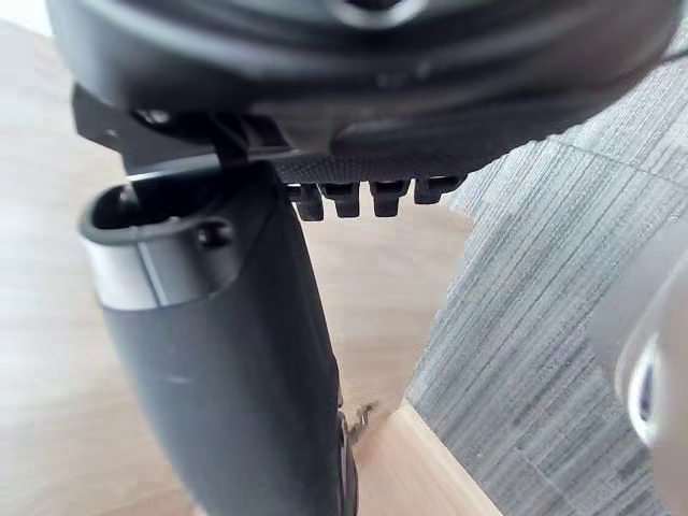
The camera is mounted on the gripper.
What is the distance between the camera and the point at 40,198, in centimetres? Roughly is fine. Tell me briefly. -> Close to 21 cm.
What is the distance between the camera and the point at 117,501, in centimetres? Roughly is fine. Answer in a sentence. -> The point at 117,501 sits about 34 cm away.
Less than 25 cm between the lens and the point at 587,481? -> nope
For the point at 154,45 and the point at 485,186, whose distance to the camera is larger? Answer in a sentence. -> That's the point at 485,186.
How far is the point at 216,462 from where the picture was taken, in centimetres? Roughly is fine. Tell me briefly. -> 6 cm from the camera.
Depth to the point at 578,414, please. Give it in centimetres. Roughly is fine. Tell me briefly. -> 53 cm from the camera.
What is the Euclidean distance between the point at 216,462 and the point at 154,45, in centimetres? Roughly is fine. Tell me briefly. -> About 7 cm apart.
